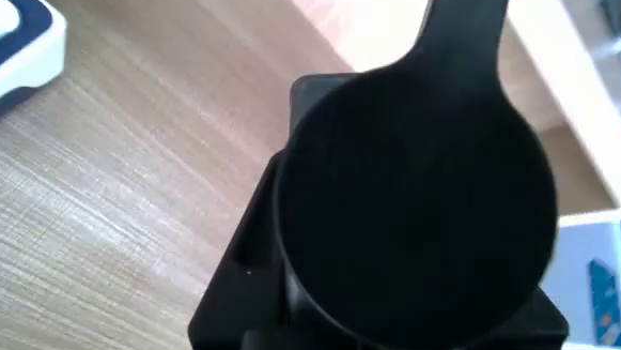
From where the picture was taken, the spot at pixel (592, 196) is about 0.289 metres away.
From the viewpoint of this photo, the spot at pixel (27, 72) is 0.231 metres away.
The image puts the spot at pixel (25, 71) at a depth of 0.228 metres.
The distance between the lens and the spot at pixel (13, 113) is 0.240 metres.
The distance from the camera to the spot at pixel (16, 58) is 0.220 metres.
The distance of the spot at pixel (16, 58) from the spot at pixel (278, 107) is about 0.210 metres.
